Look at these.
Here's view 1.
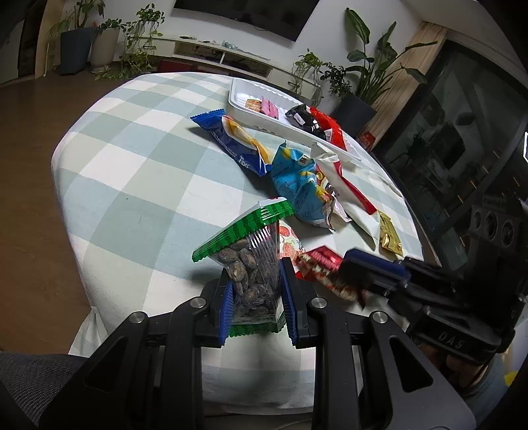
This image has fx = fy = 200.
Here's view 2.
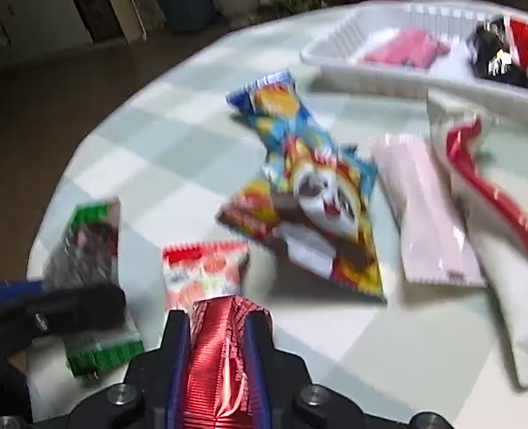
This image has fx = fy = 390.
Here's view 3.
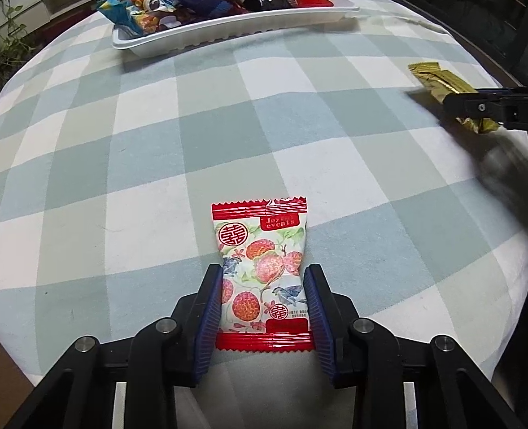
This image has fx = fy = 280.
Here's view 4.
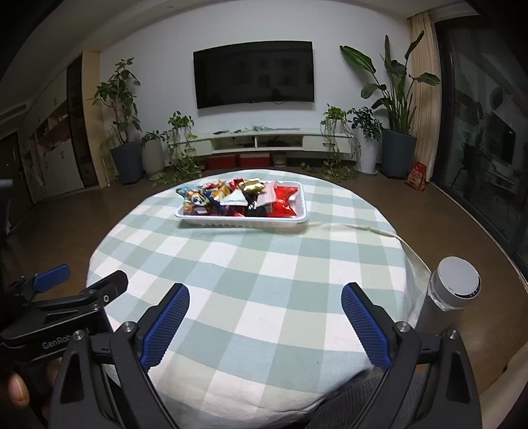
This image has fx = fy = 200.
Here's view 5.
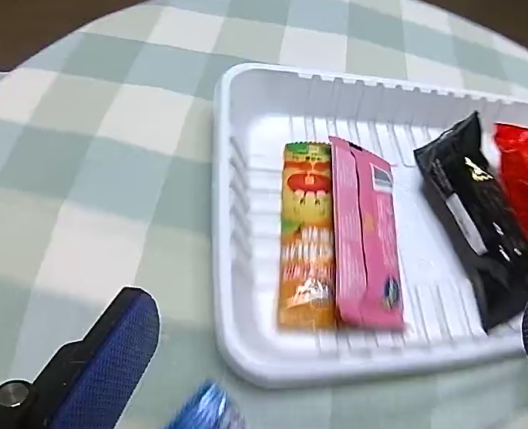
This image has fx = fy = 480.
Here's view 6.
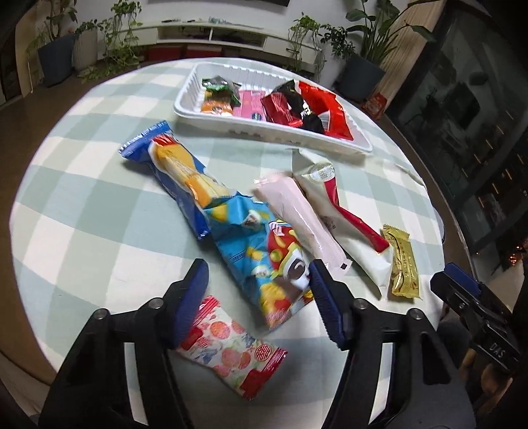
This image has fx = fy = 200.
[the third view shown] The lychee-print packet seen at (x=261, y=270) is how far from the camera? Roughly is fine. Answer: Its depth is about 117 millimeters.
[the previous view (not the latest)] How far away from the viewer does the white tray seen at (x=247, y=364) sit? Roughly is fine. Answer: The camera is 193 millimeters from the white tray seen at (x=247, y=364).
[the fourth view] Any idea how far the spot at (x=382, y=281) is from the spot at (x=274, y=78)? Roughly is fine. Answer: Best guess: 2279 millimeters.
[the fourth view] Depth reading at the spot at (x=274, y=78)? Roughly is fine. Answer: Approximately 1761 millimeters.
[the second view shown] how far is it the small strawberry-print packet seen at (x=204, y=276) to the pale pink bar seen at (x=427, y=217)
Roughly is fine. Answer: The distance is about 108 millimeters.
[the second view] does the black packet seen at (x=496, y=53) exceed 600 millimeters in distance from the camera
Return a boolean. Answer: False
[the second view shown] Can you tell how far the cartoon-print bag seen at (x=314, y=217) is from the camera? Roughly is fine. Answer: About 150 millimeters from the camera.
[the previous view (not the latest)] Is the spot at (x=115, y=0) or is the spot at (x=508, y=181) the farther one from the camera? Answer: The spot at (x=115, y=0) is further away.
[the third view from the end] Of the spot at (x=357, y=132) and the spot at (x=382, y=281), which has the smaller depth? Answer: the spot at (x=382, y=281)
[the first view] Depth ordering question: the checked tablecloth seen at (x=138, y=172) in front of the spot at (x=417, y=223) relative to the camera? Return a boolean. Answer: True
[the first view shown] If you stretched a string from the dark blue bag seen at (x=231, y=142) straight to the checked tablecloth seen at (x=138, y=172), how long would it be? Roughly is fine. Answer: It comes to 109 millimeters.
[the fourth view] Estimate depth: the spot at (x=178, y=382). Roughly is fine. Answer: Depth: 153 millimeters.
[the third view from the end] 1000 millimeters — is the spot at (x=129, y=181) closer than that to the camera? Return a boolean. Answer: False
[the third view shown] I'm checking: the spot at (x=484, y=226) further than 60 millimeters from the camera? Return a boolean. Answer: True
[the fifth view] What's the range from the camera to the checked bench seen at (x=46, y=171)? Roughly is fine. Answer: It's roughly 267 millimeters from the lens.
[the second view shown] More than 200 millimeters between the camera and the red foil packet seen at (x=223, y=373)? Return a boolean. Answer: False
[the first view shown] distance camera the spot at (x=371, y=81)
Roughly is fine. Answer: 1725 millimeters from the camera.
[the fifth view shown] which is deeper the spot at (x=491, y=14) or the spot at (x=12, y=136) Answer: The spot at (x=491, y=14) lies farther out.
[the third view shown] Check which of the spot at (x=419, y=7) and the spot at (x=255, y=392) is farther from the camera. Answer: The spot at (x=419, y=7) is the farther one.
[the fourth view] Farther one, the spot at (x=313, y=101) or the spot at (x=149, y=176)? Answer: The spot at (x=149, y=176) is deeper.
